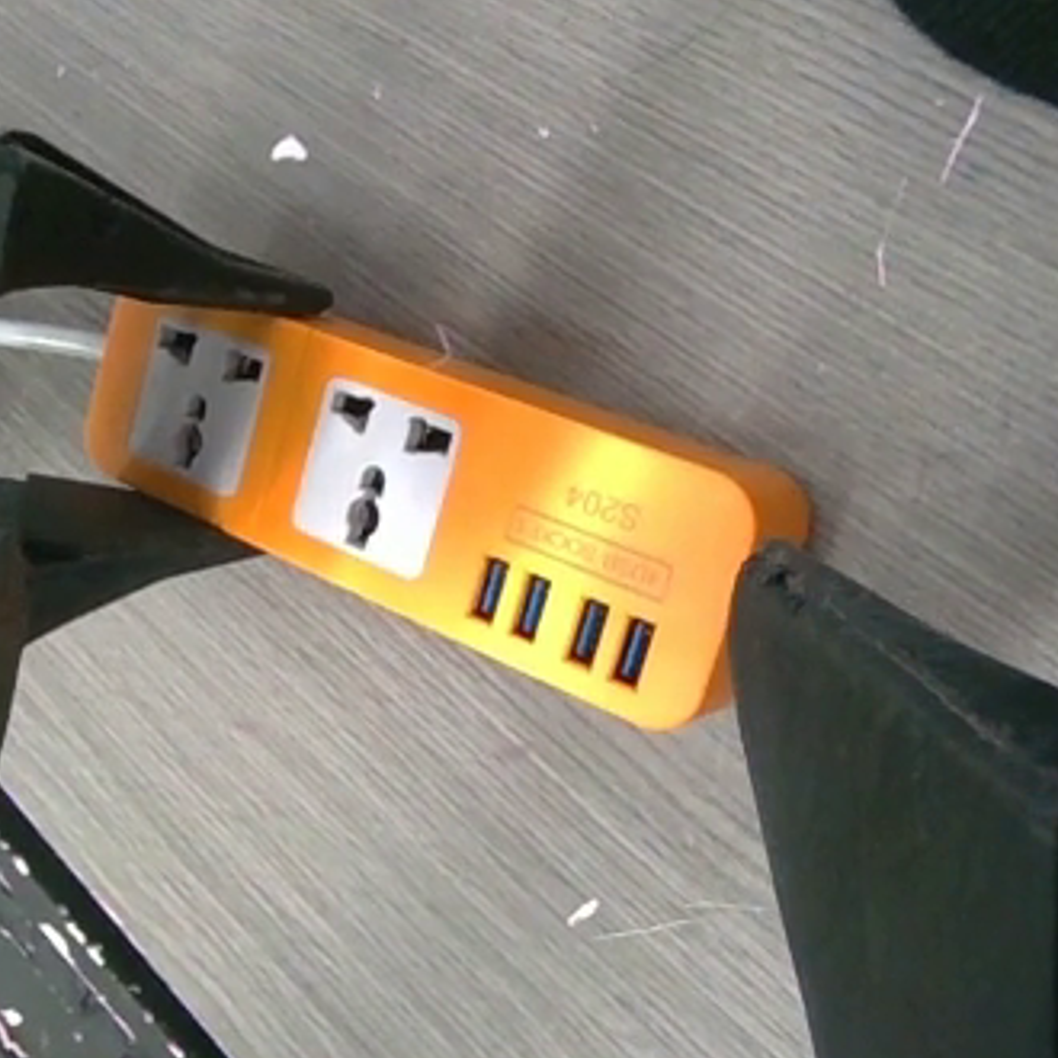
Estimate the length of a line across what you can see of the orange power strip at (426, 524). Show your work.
True size: about 5.1 cm
Edge pixels: (398, 609), (479, 369)
Size in the image = sqrt((479 - 398)^2 + (609 - 369)^2) = 253 px
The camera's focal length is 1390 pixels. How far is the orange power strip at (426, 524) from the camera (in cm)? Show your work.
Distance from the camera = focal length * true size / size in the image = 1390 * 5.1 / 253 = 28.0 cm
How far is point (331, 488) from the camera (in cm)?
28.9
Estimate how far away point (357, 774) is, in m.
0.319
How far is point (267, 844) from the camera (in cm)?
33.2
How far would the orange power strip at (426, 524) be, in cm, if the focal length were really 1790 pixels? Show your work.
Distance from the camera = focal length * true size / size in the image = 1790 * 5.1 / 253 = 36.1 cm
